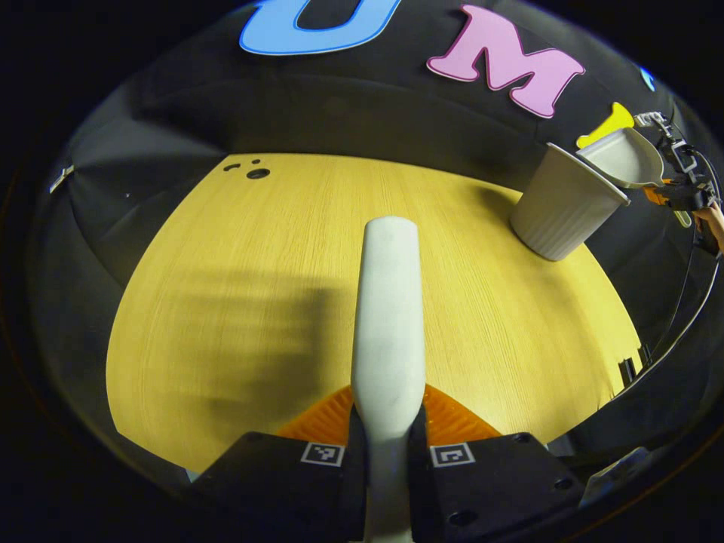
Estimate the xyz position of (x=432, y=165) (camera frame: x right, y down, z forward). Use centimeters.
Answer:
(19.1, -34.0, 59.6)

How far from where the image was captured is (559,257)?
0.405 m

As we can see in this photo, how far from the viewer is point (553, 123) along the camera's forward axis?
371 millimetres

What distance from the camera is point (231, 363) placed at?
227mm

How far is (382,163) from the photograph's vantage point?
1.941 feet

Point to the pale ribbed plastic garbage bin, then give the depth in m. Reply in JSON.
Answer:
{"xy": [562, 203], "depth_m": 0.325}

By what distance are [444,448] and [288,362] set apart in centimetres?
21.4

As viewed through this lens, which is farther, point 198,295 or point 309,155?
point 309,155

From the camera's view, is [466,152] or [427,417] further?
[466,152]

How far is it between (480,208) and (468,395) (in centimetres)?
47.4

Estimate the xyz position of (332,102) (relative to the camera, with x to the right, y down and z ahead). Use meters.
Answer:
(-0.078, -0.437, 0.421)

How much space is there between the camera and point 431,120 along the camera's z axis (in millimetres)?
459

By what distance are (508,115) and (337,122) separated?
433 millimetres

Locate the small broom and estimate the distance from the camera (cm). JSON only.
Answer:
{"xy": [389, 302], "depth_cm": 11.9}

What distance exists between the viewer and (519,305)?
0.329m

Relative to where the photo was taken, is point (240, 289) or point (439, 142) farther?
point (439, 142)

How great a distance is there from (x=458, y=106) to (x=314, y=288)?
1.827 ft

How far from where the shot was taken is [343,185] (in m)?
0.487

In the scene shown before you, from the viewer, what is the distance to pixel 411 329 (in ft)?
0.369
